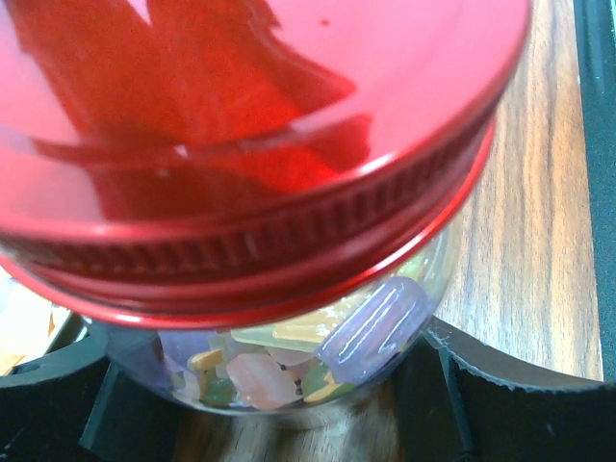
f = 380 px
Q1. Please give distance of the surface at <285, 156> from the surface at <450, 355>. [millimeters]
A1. Roughly 62 mm.

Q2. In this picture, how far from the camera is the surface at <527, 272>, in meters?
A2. Roughly 0.160 m.

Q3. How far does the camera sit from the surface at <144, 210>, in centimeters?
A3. Roughly 4.4 cm.

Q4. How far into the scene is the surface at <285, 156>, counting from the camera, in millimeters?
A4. Roughly 47 mm.

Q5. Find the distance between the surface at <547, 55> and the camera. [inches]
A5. Roughly 9.1 in.

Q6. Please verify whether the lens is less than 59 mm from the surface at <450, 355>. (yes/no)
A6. No.

